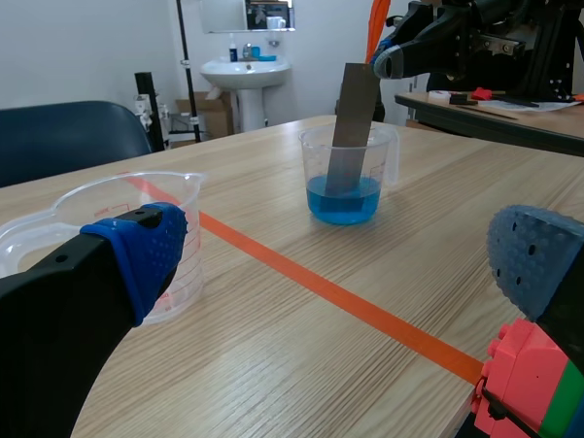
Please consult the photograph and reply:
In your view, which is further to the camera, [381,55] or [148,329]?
[381,55]

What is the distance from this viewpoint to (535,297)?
0.088m

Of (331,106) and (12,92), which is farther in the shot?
(331,106)

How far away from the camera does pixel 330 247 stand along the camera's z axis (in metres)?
0.360

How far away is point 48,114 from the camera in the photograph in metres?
0.691

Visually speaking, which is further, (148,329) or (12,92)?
(12,92)

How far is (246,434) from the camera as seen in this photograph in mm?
191

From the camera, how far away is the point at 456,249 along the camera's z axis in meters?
0.351

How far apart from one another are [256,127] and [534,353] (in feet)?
8.537

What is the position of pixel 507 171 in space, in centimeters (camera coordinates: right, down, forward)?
(31.1, -6.9, 54.2)

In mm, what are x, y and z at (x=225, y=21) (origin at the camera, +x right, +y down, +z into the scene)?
(-417, -1248, 2434)

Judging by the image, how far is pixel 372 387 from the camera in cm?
21.4

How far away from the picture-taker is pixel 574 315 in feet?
0.256

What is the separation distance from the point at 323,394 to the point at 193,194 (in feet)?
0.484

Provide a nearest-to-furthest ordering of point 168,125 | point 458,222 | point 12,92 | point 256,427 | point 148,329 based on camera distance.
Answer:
point 256,427 → point 148,329 → point 458,222 → point 12,92 → point 168,125

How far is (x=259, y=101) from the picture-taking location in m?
2.599

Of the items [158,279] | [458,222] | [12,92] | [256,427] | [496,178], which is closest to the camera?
[158,279]

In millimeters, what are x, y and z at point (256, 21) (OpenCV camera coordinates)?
(-230, -1268, 2469)

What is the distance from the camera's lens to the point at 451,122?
36.52 inches

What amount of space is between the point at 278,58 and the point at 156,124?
3.347ft

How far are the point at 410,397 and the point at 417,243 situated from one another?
18.2 centimetres

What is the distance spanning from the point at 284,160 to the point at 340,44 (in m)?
2.141

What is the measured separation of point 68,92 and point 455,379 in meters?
2.262
